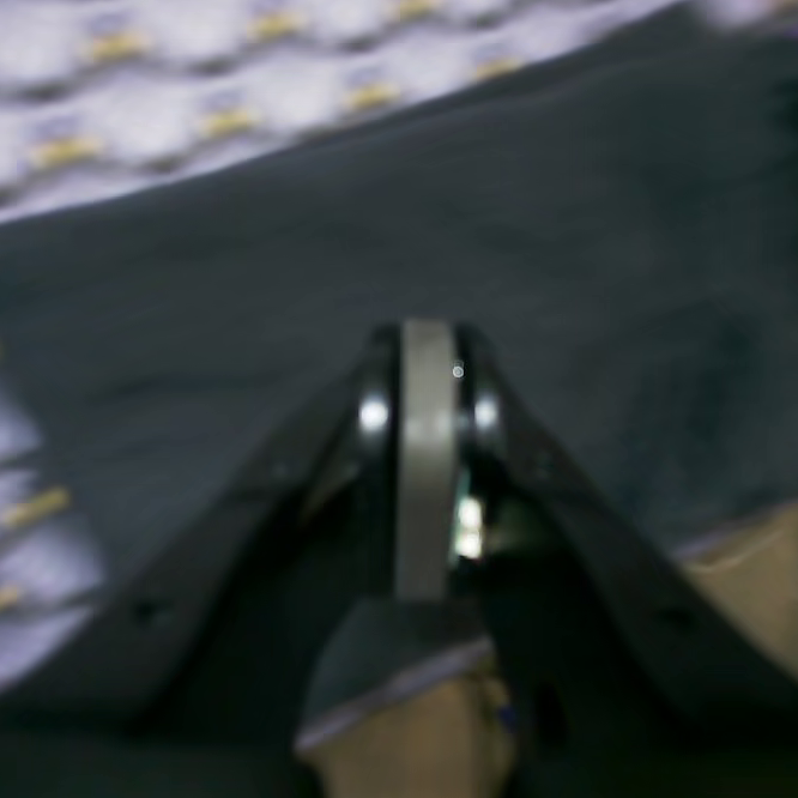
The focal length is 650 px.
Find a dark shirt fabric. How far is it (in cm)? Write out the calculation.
Location: (738, 222)
Endpoints: (529, 70), (679, 545)
Span in the image = √((679 − 529)² + (545 − 70)²) = 498 px
True span ≈ 14.2 cm
Depth = focal length × true span / span in the image = 650 × 14.2 / 498 = 18.5 cm
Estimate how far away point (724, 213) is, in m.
0.197
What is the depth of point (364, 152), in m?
0.152
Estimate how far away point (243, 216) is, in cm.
14.5
